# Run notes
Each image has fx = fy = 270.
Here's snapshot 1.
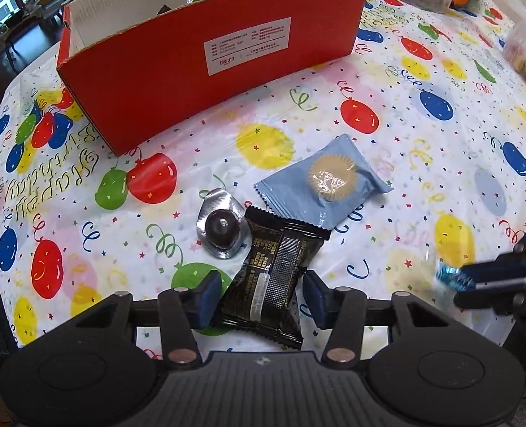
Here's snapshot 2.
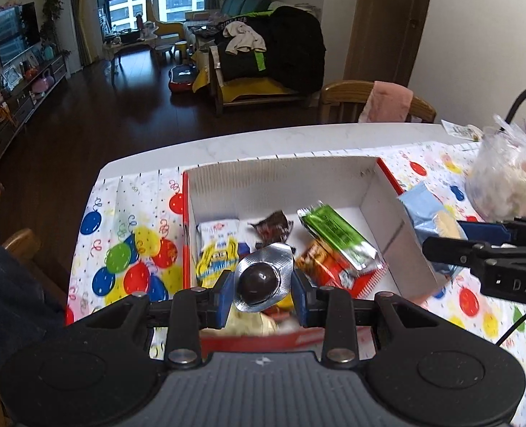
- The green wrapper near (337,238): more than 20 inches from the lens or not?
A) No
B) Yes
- A) No
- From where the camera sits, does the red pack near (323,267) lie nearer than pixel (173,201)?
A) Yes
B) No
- A) Yes
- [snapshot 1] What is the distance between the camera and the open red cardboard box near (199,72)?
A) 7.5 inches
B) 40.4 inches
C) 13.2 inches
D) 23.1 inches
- A) 7.5 inches
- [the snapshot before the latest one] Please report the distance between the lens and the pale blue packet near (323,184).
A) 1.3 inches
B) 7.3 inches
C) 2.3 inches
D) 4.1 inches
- B) 7.3 inches
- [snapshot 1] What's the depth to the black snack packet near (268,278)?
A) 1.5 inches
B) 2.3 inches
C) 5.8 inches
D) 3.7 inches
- C) 5.8 inches
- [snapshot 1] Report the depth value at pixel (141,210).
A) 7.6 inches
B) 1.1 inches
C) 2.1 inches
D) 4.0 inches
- A) 7.6 inches
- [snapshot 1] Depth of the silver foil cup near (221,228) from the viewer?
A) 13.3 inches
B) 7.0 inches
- B) 7.0 inches
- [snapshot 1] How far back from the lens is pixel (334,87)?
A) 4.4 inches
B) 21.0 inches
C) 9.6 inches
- C) 9.6 inches
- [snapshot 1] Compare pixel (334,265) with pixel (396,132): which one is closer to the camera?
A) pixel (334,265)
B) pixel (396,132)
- A) pixel (334,265)
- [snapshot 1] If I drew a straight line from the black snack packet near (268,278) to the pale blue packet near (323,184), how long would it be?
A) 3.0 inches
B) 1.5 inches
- A) 3.0 inches
